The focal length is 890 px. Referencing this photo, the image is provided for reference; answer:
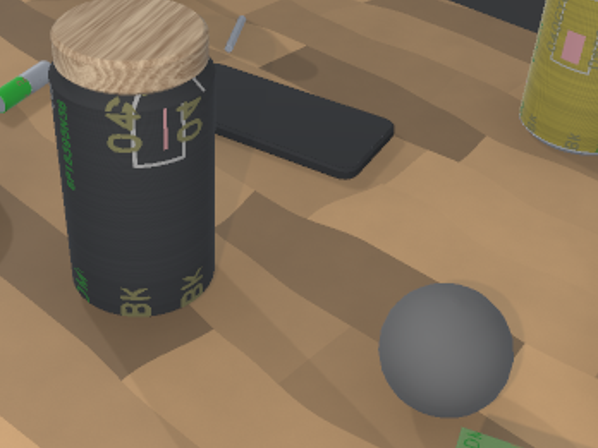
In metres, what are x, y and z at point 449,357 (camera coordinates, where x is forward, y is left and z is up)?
(0.350, -0.059, -0.052)

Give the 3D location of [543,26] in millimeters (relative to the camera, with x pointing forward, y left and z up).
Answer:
(535, -148, 120)

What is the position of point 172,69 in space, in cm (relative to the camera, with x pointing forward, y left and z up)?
(34.4, 4.9, 6.0)

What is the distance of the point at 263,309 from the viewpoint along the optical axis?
431 millimetres

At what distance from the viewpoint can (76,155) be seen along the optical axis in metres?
0.365

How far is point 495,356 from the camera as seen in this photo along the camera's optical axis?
35.5cm

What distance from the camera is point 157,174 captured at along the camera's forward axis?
36.6 centimetres

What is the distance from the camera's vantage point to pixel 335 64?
0.631m

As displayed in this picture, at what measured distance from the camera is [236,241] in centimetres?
47.0

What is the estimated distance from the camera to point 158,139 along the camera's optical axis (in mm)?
356

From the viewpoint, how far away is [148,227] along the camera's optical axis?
38.2 centimetres

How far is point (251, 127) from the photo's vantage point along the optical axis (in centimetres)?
54.3

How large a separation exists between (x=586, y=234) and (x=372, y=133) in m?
0.140
